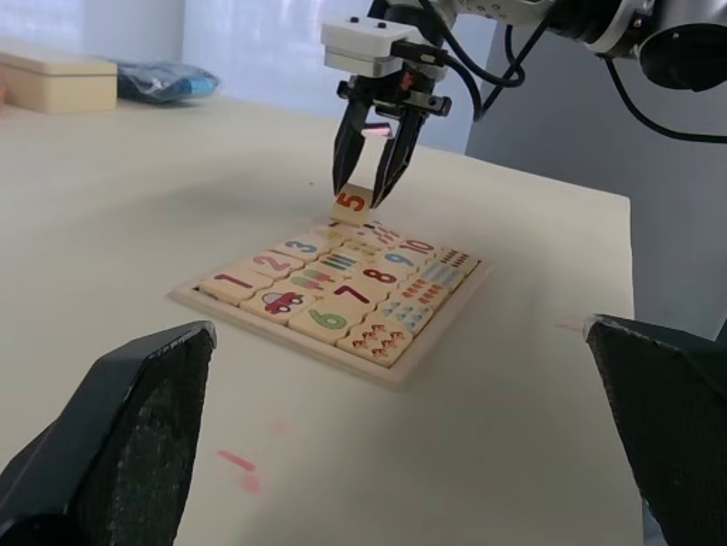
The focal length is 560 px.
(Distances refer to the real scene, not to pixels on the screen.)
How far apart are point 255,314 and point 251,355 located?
0.114 feet

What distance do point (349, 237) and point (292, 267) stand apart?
7.7cm

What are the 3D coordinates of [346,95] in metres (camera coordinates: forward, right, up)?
(0.409, -0.013, 0.130)

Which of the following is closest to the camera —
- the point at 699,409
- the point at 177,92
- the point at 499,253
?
the point at 699,409

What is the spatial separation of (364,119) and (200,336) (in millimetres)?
352

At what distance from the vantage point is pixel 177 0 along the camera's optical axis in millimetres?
1093

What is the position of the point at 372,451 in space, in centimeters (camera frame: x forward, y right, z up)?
(20.4, 0.3, -6.5)

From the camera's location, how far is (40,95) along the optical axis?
607mm

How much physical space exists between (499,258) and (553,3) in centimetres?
18.0

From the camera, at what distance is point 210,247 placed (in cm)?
34.1

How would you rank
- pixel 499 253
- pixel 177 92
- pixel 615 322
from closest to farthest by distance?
pixel 615 322 < pixel 499 253 < pixel 177 92

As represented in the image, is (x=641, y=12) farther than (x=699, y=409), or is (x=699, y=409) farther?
(x=641, y=12)

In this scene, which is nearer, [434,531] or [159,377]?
[159,377]

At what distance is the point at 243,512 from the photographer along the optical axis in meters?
0.17

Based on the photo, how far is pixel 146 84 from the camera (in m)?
0.72

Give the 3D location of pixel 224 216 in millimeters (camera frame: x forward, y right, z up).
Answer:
(399, -101, 41)

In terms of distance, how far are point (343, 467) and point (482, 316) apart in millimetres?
161

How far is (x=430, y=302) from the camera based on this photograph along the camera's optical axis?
32.4cm

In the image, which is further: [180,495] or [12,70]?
[12,70]

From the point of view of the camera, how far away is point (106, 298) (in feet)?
0.86

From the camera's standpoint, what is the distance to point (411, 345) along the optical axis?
0.915 feet

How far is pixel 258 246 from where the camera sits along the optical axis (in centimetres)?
35.9

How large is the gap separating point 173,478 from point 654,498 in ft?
0.23
